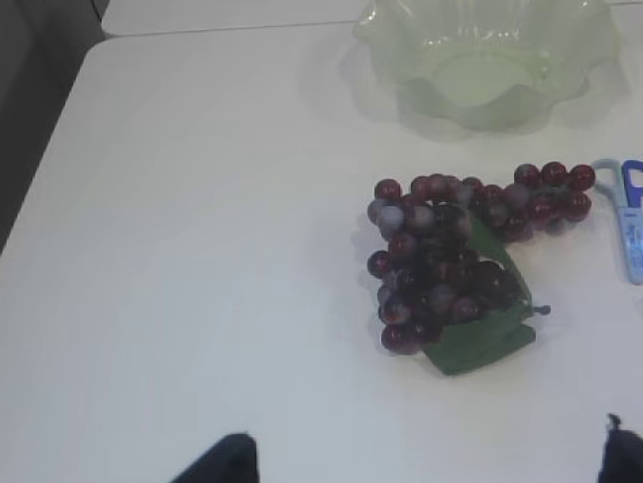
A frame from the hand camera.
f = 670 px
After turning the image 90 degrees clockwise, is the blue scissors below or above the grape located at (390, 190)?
below
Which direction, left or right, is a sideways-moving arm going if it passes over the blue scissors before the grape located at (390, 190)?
left
